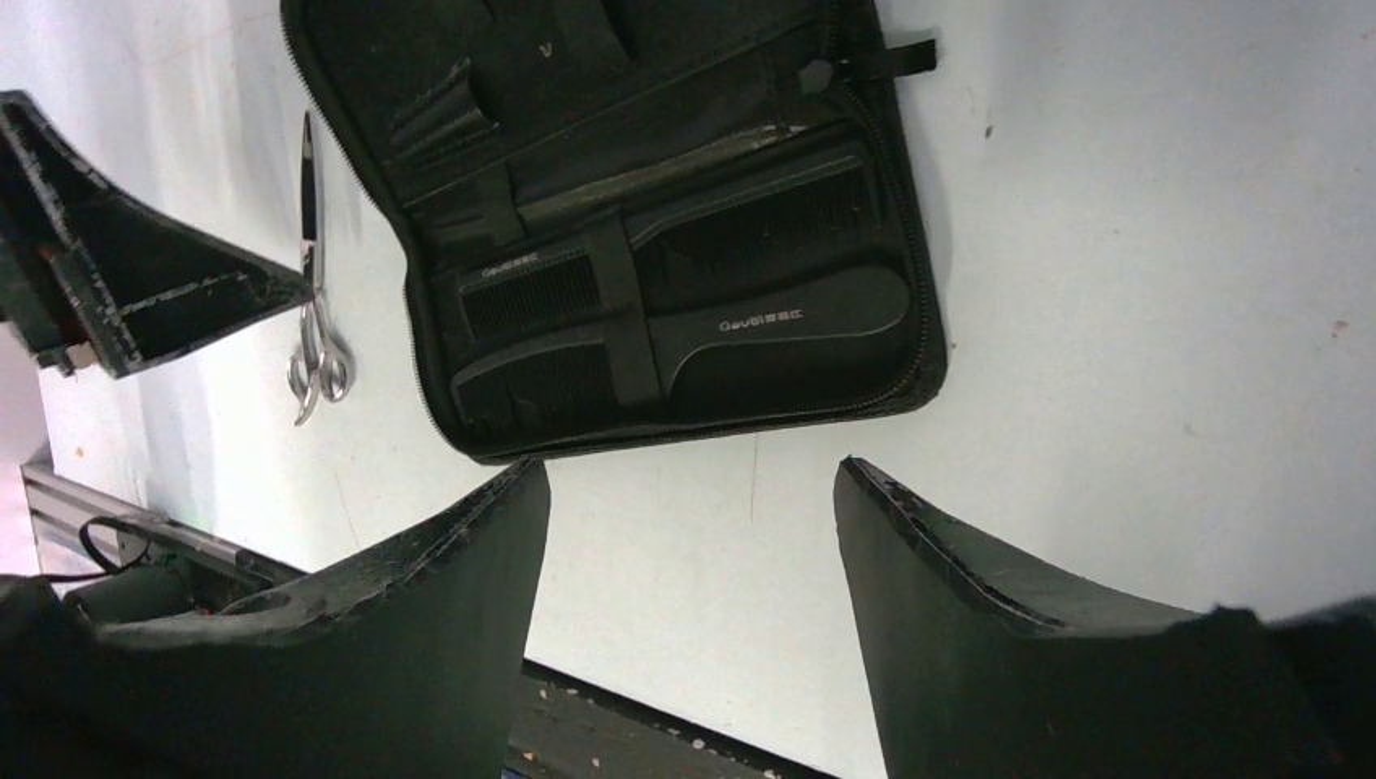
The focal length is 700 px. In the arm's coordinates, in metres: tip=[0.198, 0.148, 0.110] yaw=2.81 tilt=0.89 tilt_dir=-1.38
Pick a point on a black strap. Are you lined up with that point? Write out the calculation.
Black strap: pixel (609, 250)
Going straight down, the gripper lands at: (834, 414)
Offset right in the picture ≈ -0.087 m
Offset up in the picture ≈ 0.053 m
Picture right, in the arm's axes = (cos(yaw), sin(yaw)) = (cos(2.81), sin(2.81)) = (-0.946, 0.326)
Picture up, in the arm's axes = (-sin(yaw), cos(yaw)) = (-0.326, -0.946)
Move = offset right × picture right + offset up × picture up = -0.087 × (-0.946, 0.326) + 0.053 × (-0.326, -0.946) = (0.065, -0.078) m
Goal = tip + move = (0.198, 0.148) + (0.065, -0.078) = (0.263, 0.070) m
Length of the move = √(0.065² + (-0.078)²) = 0.102 m
Lined up (within 0.02 m)? 0.102 ≥ 0.02, so no
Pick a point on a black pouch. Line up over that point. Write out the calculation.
Black pouch: pixel (628, 158)
Going straight down, the gripper lands at: (834, 414)
Offset right in the picture ≈ -0.077 m
Offset up in the picture ≈ 0.085 m
Picture right, in the arm's axes = (cos(yaw), sin(yaw)) = (cos(2.81), sin(2.81)) = (-0.946, 0.326)
Picture up, in the arm's axes = (-sin(yaw), cos(yaw)) = (-0.326, -0.946)
Move = offset right × picture right + offset up × picture up = -0.077 × (-0.946, 0.326) + 0.085 × (-0.326, -0.946) = (0.045, -0.106) m
Goal = tip + move = (0.198, 0.148) + (0.045, -0.106) = (0.243, 0.042) m
Length of the move = √(0.045² + (-0.106)²) = 0.115 m
Lined up before the move (within 0.02 m)? 0.115 ≥ 0.02, so no
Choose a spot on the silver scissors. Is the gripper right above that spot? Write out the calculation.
Silver scissors: pixel (322, 361)
Going straight down, the gripper lands at: (834, 414)
Offset right in the picture ≈ -0.292 m
Offset up in the picture ≈ 0.000 m
Picture right, in the arm's axes = (cos(yaw), sin(yaw)) = (cos(2.81), sin(2.81)) = (-0.946, 0.326)
Picture up, in the arm's axes = (-sin(yaw), cos(yaw)) = (-0.326, -0.946)
Move = offset right × picture right + offset up × picture up = -0.292 × (-0.946, 0.326) + 0.000 × (-0.326, -0.946) = (0.276, -0.095) m
Goal = tip + move = (0.198, 0.148) + (0.276, -0.095) = (0.474, 0.053) m
Length of the move = √(0.276² + (-0.095)²) = 0.292 m
Lined up (within 0.02 m)? 0.292 ≥ 0.02, so no
